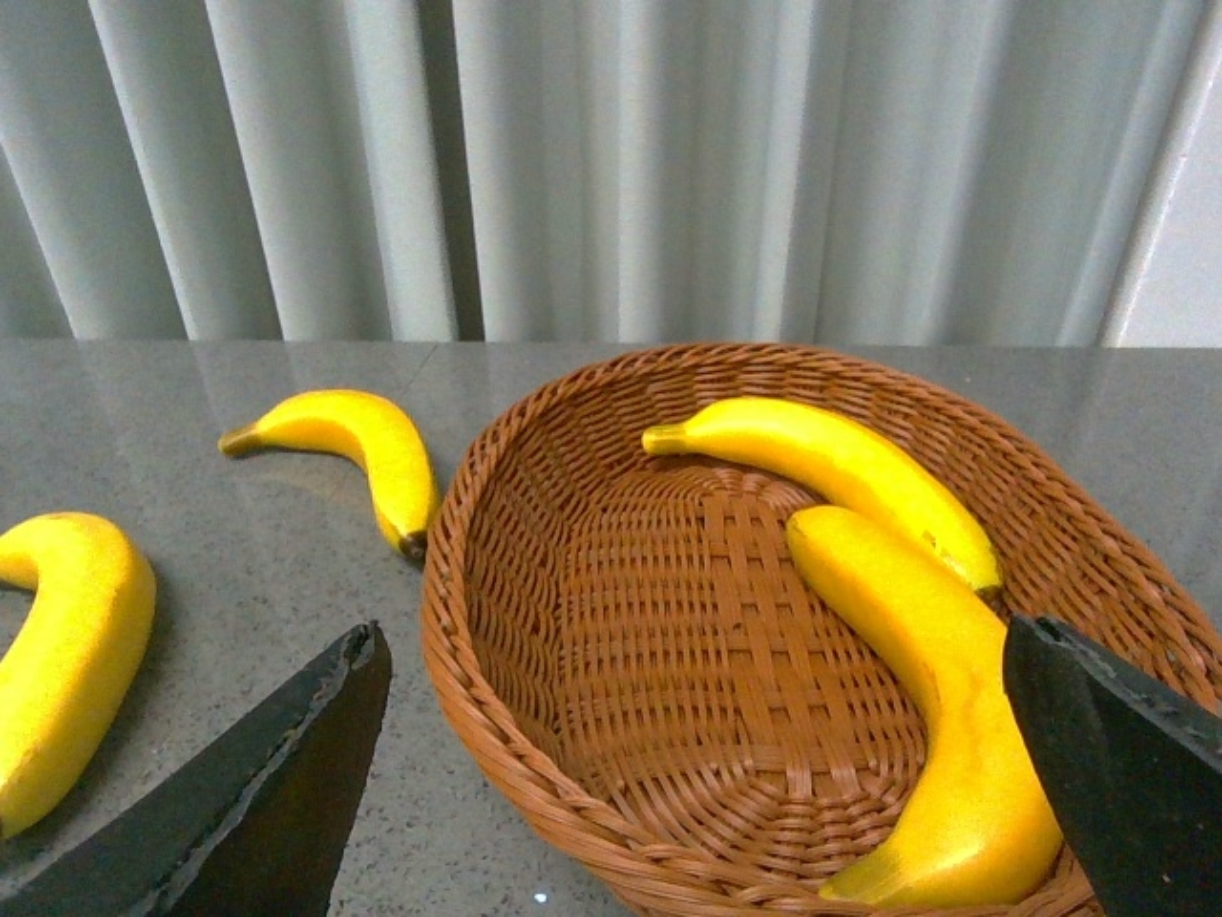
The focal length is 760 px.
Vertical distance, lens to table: 0.23 meters
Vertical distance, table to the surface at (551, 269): 0.05 meters
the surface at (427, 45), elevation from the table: 0.22 meters
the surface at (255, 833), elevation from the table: 0.16 meters
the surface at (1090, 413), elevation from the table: 0.00 meters
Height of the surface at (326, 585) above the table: 0.00 meters
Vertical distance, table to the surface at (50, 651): 0.04 meters
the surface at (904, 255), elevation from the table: 0.06 meters
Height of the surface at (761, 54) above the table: 0.21 meters
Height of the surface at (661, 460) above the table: 0.02 meters
